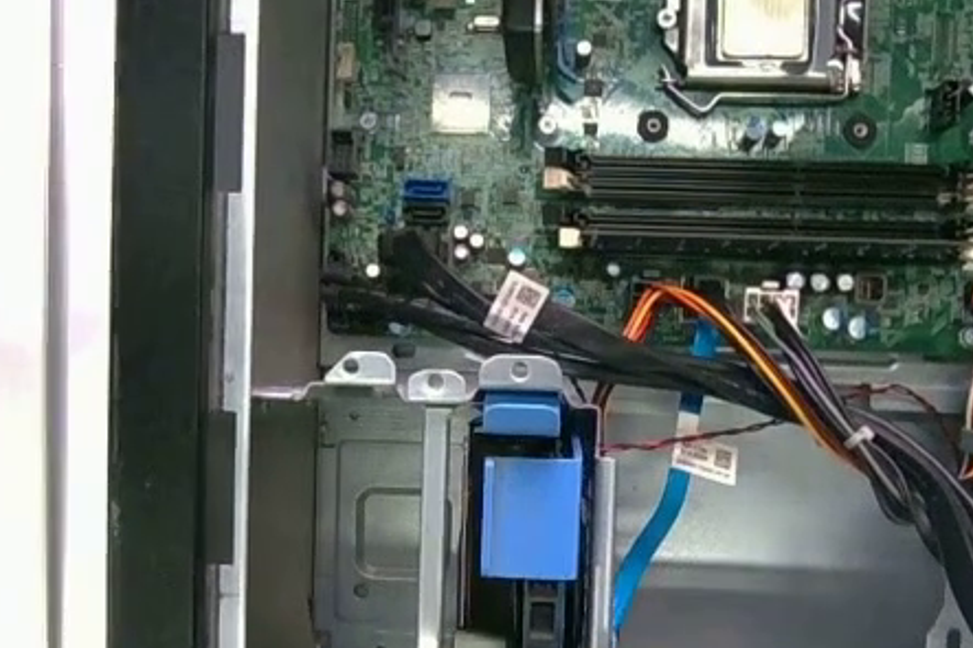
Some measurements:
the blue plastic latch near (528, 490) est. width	2.0 cm
